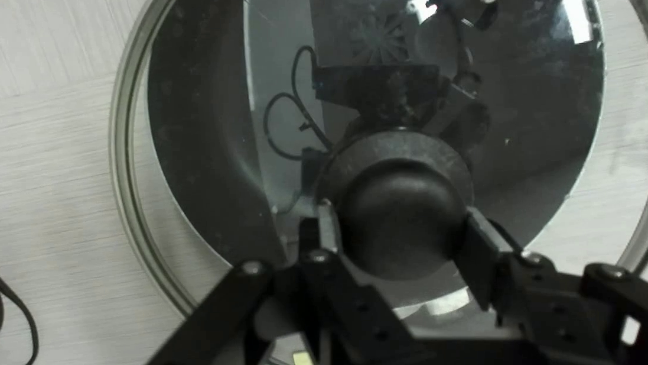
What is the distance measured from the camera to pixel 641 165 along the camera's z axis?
359 mm

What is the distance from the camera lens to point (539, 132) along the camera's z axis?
0.199m

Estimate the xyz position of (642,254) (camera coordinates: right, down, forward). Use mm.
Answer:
(148, 33, 204)

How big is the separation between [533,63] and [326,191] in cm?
10.8

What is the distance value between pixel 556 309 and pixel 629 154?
328mm

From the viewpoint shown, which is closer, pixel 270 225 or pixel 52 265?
pixel 270 225

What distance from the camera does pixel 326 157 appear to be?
20.8cm

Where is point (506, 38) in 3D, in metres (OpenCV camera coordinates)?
(0.079, -0.062, 0.189)

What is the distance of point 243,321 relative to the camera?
98 millimetres

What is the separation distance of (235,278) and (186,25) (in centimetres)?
13.4

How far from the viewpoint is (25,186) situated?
0.359 meters

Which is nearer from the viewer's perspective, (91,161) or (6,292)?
(91,161)

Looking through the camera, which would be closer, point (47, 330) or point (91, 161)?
point (91, 161)

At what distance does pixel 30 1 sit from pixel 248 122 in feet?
0.765

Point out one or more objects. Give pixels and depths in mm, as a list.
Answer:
- knob (403, 213): 154 mm

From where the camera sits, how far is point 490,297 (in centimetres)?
13.9

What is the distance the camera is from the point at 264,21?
7.70 inches

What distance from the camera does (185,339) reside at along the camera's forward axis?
92mm
